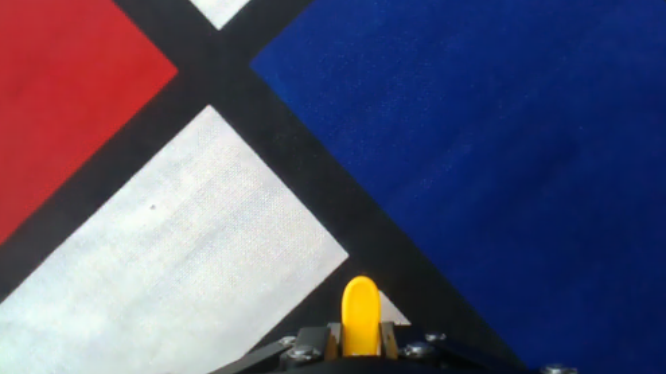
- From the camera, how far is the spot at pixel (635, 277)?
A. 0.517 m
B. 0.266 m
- B
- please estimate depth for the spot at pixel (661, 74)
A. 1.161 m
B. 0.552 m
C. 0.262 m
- C
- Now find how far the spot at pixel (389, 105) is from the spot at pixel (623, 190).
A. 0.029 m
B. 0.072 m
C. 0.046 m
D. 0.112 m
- D
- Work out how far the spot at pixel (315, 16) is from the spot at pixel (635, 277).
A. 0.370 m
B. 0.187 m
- B
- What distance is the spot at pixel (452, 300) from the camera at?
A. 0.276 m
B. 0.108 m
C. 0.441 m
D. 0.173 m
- A
